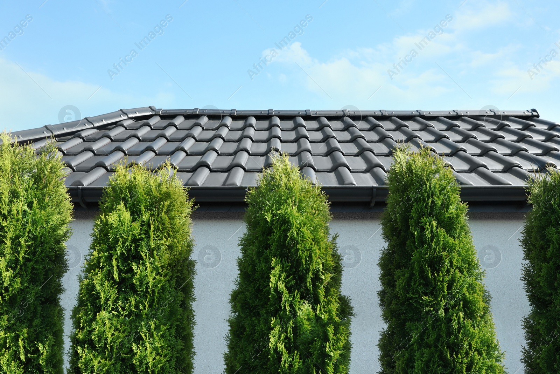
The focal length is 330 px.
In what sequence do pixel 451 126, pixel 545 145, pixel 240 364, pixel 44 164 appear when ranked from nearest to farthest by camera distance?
pixel 240 364 → pixel 44 164 → pixel 545 145 → pixel 451 126

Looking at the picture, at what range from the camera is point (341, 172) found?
4824mm

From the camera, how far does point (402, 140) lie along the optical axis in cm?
629

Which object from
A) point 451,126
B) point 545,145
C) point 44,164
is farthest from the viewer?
point 451,126

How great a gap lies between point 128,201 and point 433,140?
5.44 metres

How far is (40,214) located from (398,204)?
4104mm

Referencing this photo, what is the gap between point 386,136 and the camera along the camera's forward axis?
634 cm

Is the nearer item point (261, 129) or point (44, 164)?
point (44, 164)

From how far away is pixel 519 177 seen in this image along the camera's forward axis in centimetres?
481

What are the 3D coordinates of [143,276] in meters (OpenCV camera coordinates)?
(-1.43, 0.93, 3.47)

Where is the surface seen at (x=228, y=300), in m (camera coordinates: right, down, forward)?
(-0.70, 1.53, 4.47)

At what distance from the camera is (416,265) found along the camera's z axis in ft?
11.5

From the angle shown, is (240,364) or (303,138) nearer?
(240,364)

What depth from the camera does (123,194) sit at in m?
3.69

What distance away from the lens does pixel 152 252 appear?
3578 mm

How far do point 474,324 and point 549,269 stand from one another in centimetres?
114

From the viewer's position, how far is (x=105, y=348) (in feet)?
10.9

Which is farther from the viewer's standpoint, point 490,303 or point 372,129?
point 372,129

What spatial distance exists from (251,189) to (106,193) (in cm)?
174

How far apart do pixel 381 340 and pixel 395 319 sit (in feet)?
1.11

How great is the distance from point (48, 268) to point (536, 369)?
5.63 meters

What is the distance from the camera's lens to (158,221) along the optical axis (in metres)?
3.68

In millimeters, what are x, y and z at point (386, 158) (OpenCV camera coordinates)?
(1745, -466, 5449)
